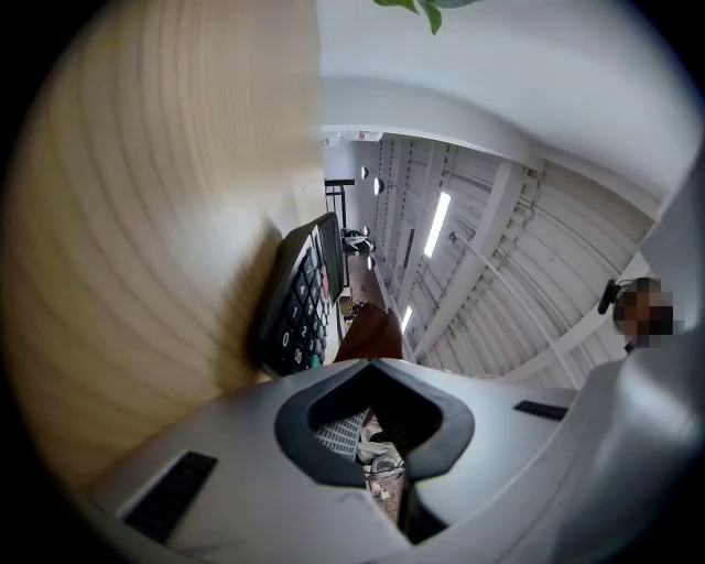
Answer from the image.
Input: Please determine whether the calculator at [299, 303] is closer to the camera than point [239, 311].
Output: no
